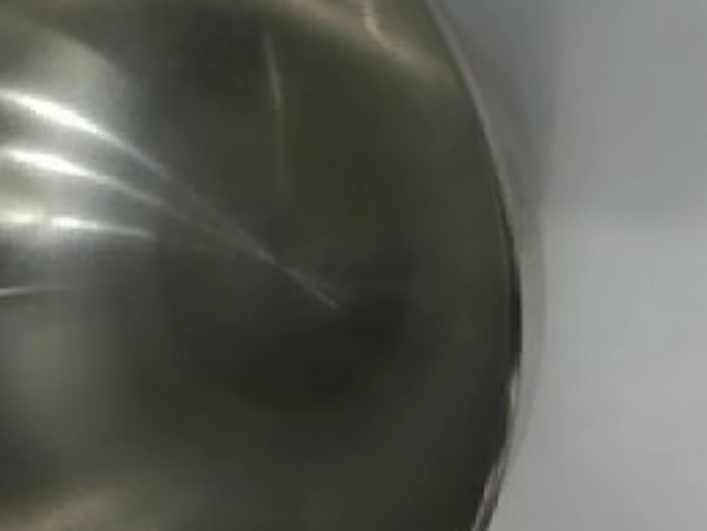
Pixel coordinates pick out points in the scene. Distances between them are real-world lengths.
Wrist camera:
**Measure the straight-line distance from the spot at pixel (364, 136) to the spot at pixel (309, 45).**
about 2.9 cm

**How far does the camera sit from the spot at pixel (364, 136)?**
about 37.0 cm

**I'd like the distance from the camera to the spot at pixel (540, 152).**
about 35.1 cm

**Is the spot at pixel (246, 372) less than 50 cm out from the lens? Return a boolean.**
true

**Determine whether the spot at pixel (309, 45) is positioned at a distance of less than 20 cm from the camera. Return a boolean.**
false

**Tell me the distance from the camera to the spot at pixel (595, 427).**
about 34.6 cm

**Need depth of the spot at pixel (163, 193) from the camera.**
about 38.8 cm

